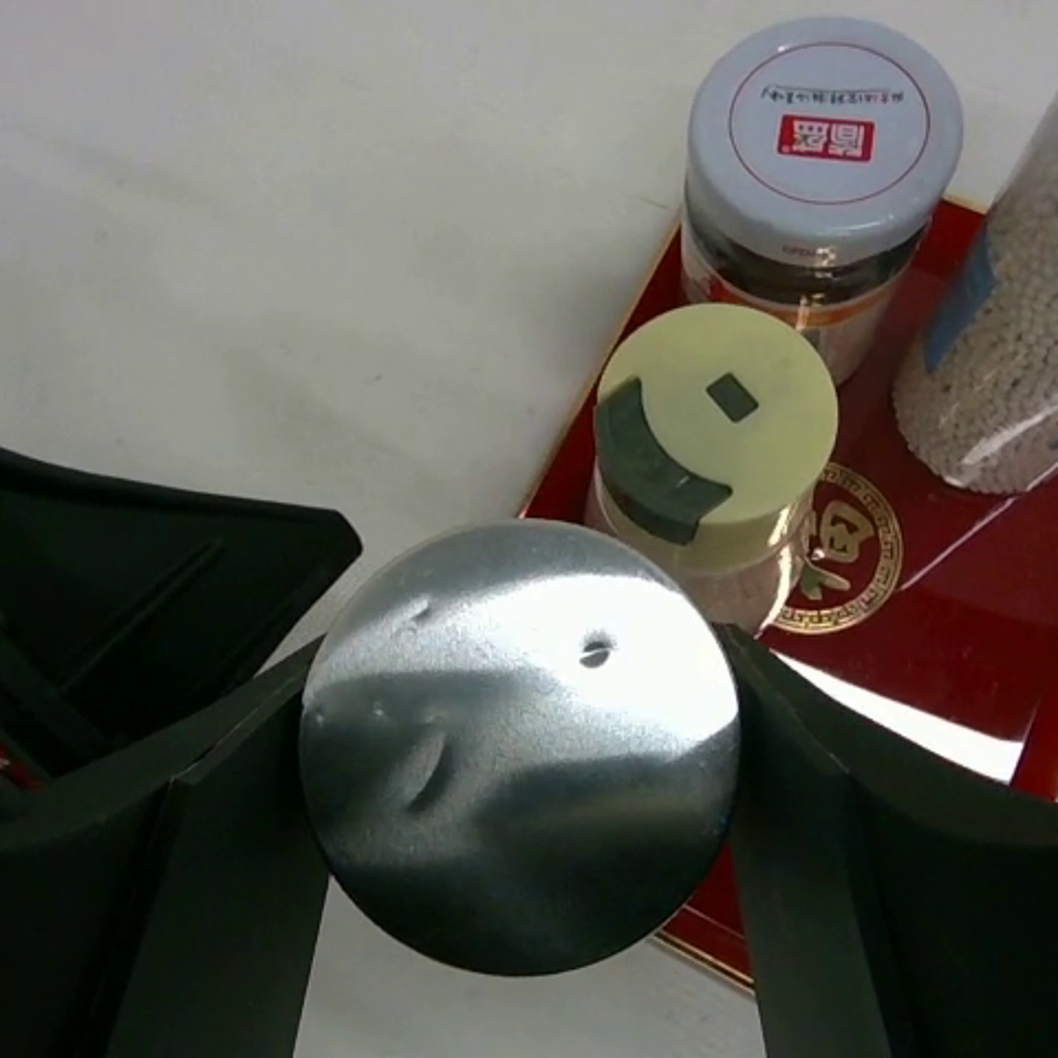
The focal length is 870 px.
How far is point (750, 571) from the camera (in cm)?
19.3
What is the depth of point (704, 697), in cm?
10.9
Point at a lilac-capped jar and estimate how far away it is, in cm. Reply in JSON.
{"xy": [823, 133], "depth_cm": 19.6}
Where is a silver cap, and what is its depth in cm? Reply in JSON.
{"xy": [514, 728], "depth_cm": 10.6}
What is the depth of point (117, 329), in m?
0.317
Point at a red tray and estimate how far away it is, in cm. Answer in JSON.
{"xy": [999, 596], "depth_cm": 25.7}
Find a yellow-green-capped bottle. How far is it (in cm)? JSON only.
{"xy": [717, 430], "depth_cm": 16.6}
